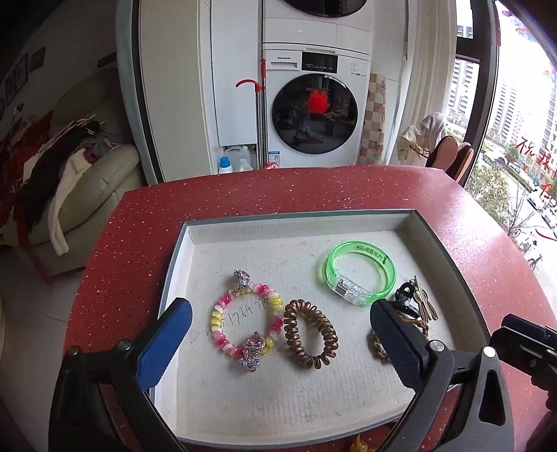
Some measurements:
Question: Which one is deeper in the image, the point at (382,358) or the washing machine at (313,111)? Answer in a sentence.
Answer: I think the washing machine at (313,111).

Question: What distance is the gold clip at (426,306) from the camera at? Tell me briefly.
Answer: Estimated at 17.8cm.

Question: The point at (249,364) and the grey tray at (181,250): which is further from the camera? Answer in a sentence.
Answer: That would be the grey tray at (181,250).

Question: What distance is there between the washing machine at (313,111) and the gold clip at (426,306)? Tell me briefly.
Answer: roughly 114.2cm

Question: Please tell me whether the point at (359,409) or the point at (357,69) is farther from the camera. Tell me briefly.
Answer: the point at (357,69)

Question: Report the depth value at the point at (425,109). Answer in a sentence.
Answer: That's 82.3cm.

